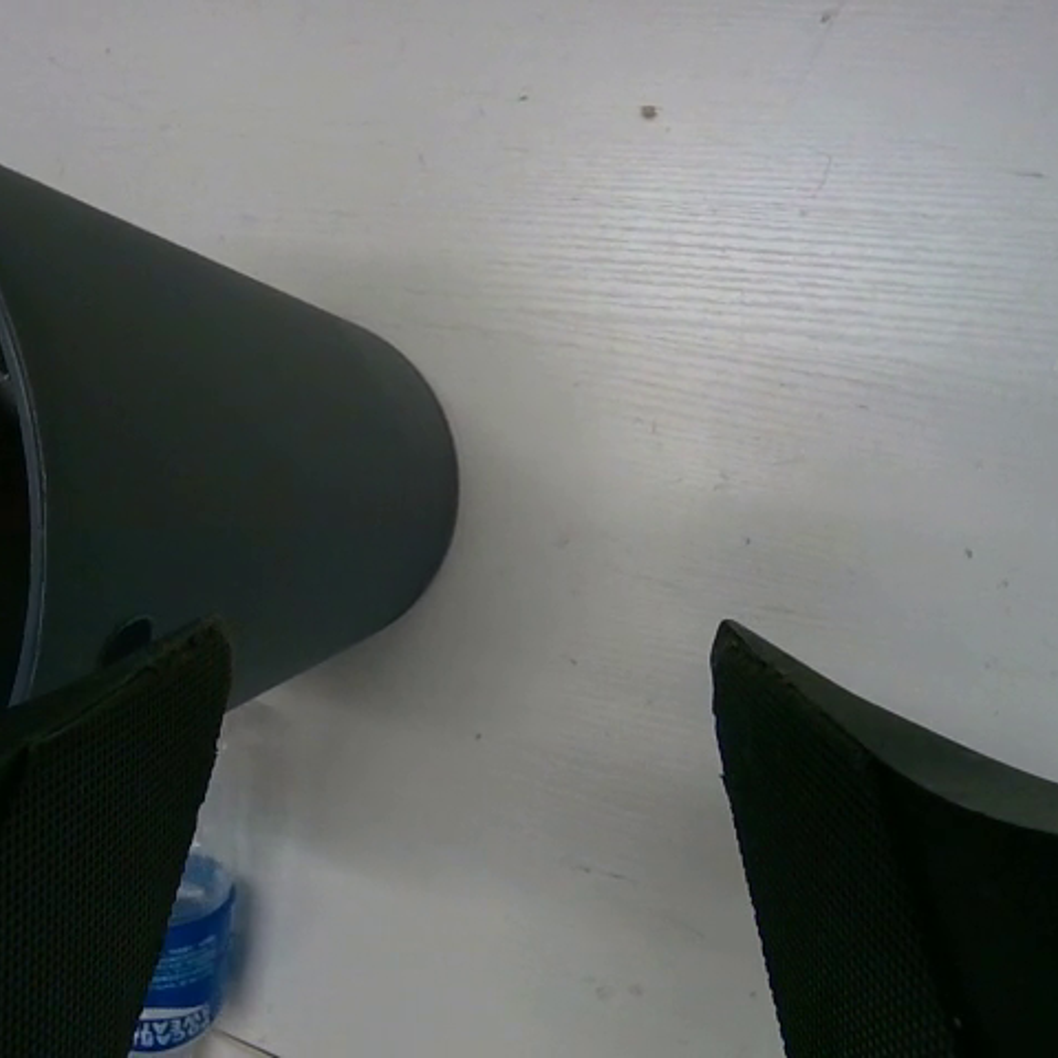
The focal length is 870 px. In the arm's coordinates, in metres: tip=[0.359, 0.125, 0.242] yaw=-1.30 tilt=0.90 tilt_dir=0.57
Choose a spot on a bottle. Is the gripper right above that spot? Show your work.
Bottle: pixel (179, 1008)
Spot straight below the gripper: (675, 561)
Gap right in the image ≈ -0.224 m
Gap up in the image ≈ -0.220 m
Image right, in the arm's axes = (cos(yaw), sin(yaw)) = (cos(-1.30), sin(-1.30)) = (0.267, -0.964)
Image up, in the arm's axes = (-sin(yaw), cos(yaw)) = (0.964, 0.267)
Move = gap right × image right + gap up × image up = -0.224 × (0.267, -0.964) + (-0.220) × (0.964, 0.267) = (-0.272, 0.157) m
Target = tip + move = (0.359, 0.125) + (-0.272, 0.157) = (0.087, 0.282) m
Length of the move = √((-0.272)² + 0.157²) = 0.314 m
Lined up (within 0.02 m)? 0.314 ≥ 0.02, so no
